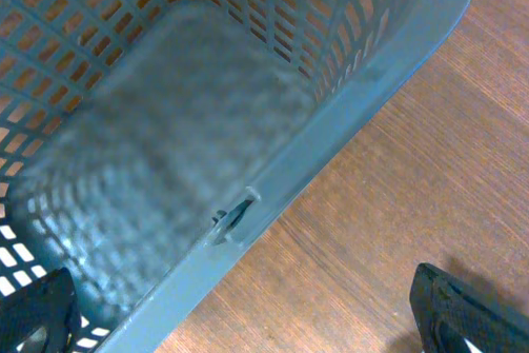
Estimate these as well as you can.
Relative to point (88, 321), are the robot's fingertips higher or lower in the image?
In the image, the robot's fingertips appear higher than point (88, 321).
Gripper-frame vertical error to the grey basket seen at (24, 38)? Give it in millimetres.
The gripper's vertical error to the grey basket seen at (24, 38), expressed in its own frame, is 40 mm up.
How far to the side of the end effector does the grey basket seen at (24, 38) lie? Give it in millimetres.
For the grey basket seen at (24, 38): 199 mm to the left.
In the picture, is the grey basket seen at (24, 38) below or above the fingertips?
In the picture, the grey basket seen at (24, 38) is above the fingertips.
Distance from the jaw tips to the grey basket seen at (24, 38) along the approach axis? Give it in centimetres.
Roughly 25.0 cm ahead of the tips.
